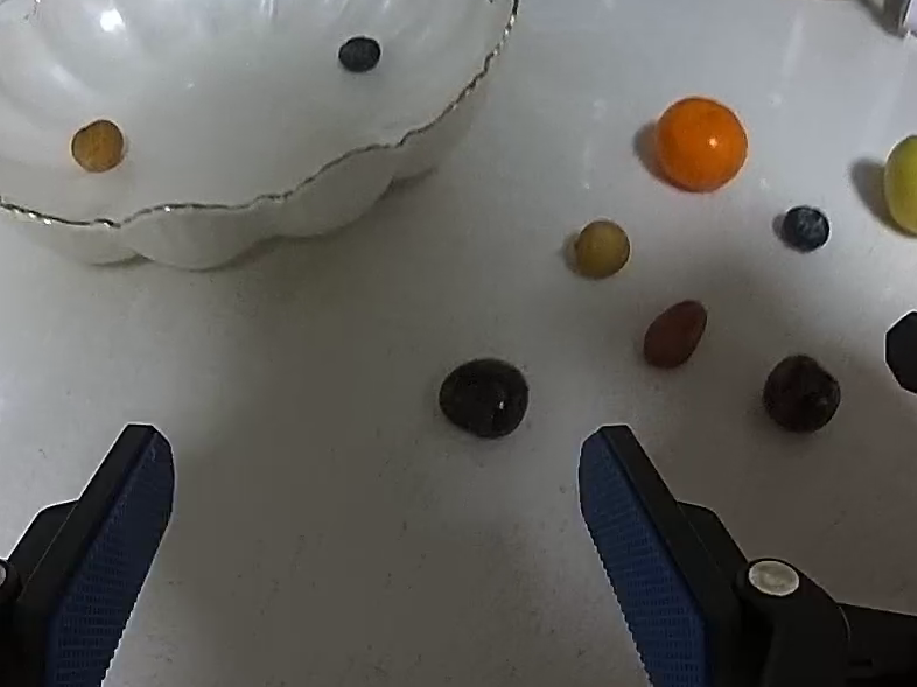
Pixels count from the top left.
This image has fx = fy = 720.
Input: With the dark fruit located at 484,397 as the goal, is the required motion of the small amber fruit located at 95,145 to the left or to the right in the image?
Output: right
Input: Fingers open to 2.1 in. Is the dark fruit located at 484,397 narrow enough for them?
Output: yes
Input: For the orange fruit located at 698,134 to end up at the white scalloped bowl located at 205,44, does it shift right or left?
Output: left
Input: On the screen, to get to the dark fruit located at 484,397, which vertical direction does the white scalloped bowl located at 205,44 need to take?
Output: down
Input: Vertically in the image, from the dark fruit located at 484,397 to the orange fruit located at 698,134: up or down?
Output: up
